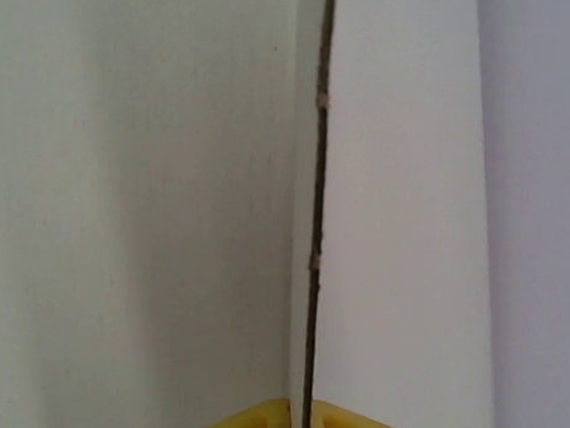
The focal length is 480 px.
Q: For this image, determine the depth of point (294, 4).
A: 20.9 centimeters.
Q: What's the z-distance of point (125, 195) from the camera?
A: 23.1 centimeters.
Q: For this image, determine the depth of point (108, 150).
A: 22.7 centimeters.
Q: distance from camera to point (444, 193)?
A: 42.3 centimeters.
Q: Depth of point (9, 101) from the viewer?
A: 19.9 centimeters.
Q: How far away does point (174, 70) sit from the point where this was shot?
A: 24.7 centimeters.
